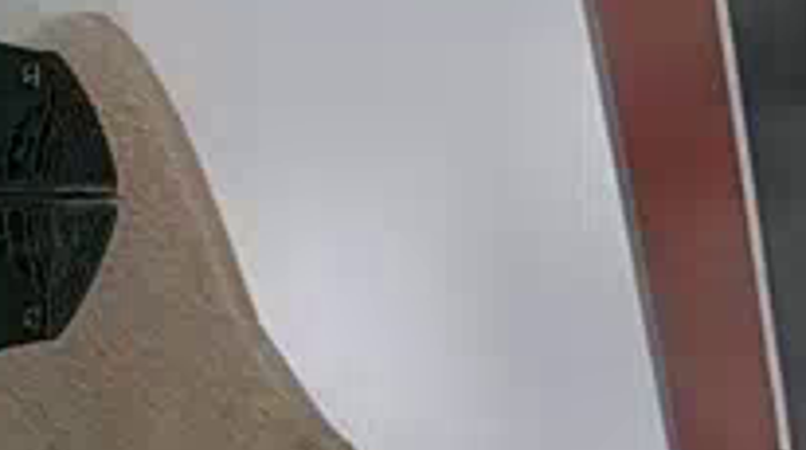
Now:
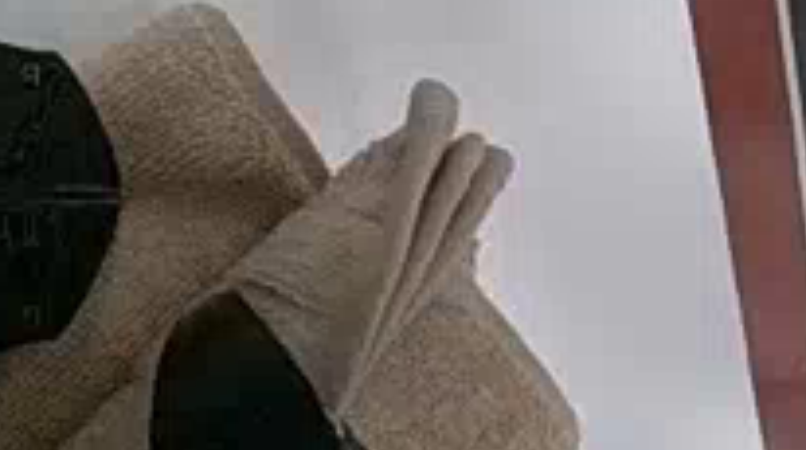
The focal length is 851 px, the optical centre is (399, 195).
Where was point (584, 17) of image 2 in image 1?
[509, 161]
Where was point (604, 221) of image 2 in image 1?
[526, 339]
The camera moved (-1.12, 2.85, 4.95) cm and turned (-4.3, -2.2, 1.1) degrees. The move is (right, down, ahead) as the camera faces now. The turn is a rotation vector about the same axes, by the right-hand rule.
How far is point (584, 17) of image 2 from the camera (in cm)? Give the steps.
Same point in image 1: (509, 161)
Lens distortion: small
Corrected for the turn = (509, 161) rotated by (4.3, 2.2, -1.1) degrees = (542, 94)
Disparity in y = 94 − 17 = 77 px
Pixels from centre = 94 − 195 = -101 px
Depth = (focal length × move down − pixels from centre × move ahead) ÷ disparity = (851 × 2.85 − (-101) × 4.95) ÷ 77 = (2425.35 − (-499.95)) ÷ 77 = 2925.3 ÷ 77 = 38.0 cm
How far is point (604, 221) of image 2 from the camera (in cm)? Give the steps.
Same point in image 1: (526, 339)
Lens distortion: small
Corrected for the turn = (526, 339) rotated by (4.3, 2.2, -1.1) degrees = (560, 272)
Disparity in y = 272 − 221 = 51 px
Pixels from centre = 272 − 195 = 77 px
Depth = (focal length × move down − pixels from centre × move ahead) ÷ disparity = (851 × 2.85 − 77 × 4.95) ÷ 51 = (2425.35 − 381.15) ÷ 51 = 2044.2 ÷ 51 = 40.1 cm
